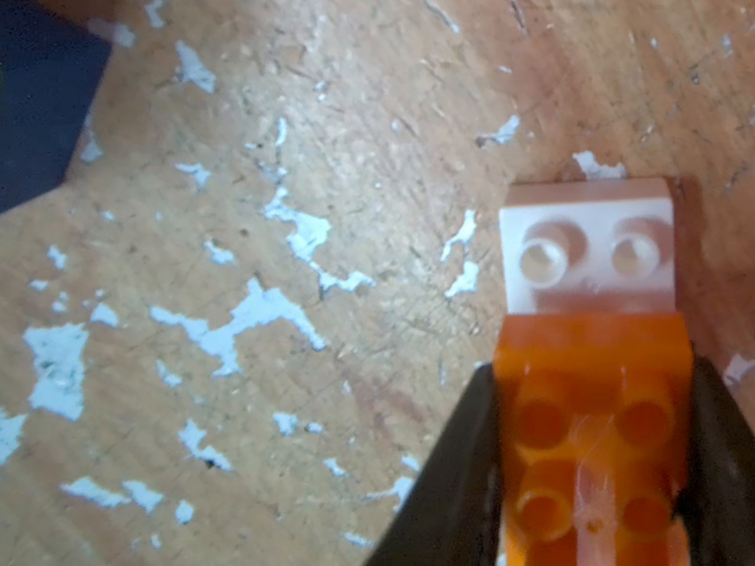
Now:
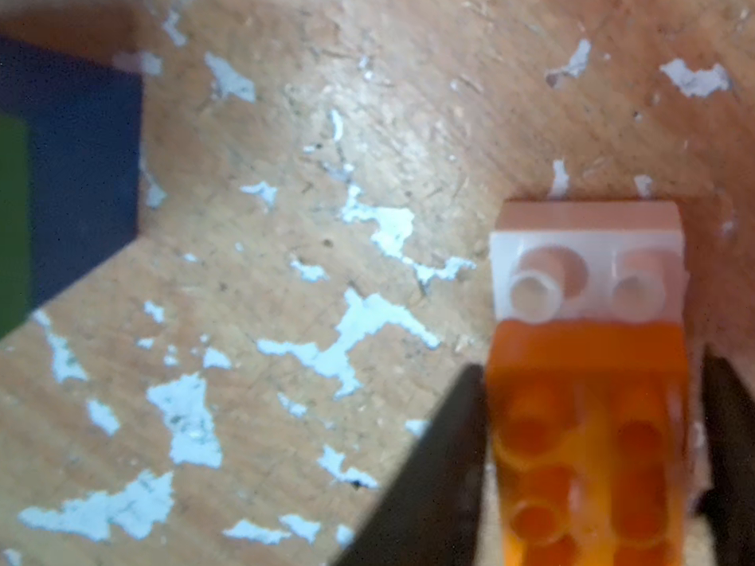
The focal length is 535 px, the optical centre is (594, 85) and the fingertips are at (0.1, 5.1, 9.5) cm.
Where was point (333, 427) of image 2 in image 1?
[202, 404]
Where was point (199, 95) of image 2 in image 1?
[161, 75]
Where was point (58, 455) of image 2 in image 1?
out of view
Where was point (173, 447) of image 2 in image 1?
[34, 391]
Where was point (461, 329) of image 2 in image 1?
[348, 337]
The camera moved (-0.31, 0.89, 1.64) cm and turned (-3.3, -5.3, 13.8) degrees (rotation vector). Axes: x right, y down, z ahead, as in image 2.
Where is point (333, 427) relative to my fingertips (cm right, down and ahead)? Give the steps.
Same point in image 1: (202, 404)
Lens distortion: small, but non-square pixels can throw off triangulation
Depth ≈ 11.2 cm
Right of the camera ≈ -5.5 cm
Down from the camera ≈ 6.7 cm
Offset = (right, down, depth) − fingertips = (-5.5, 6.7, 11.2) − (0.1, 5.1, 9.5) = (-5.6, 1.6, 1.7) cm
Is that point where the fingertips would close? no
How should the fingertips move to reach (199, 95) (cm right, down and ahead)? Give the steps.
Same point in image 1: (161, 75)
Lens distortion: small
Without the rotation = (161, 75) rotated by (3.3, 5.3, -13.8) degrees = (244, 137)
Parallax in x = 244 − 199 = 45 px
Pixels from centre = 244 − 594 = -350 px
Depth = (focal length × move right − pixels from centre × move ahead) ÷ parallax = (535 × (-0.31) − (-350) × 1.64) ÷ 45 = (-165.85 − (-574)) ÷ 45 = 408.15 ÷ 45 = 9.1 cm
Right of the camera = (x − centre x) × depth ÷ focal length = (199 − 594) × 9.1 ÷ 535 = -6.7 cm
Down from the camera = (y − centre y) × depth ÷ focal length = (95 − 85) × 9.1 ÷ 535 = 0.2 cm
Offset = (right, down, depth) − fingertips = (-6.7, 0.2, 9.1) − (0.1, 5.1, 9.5) = (-6.8, -4.9, -0.4) cm
Is that point where the fingertips would close? no
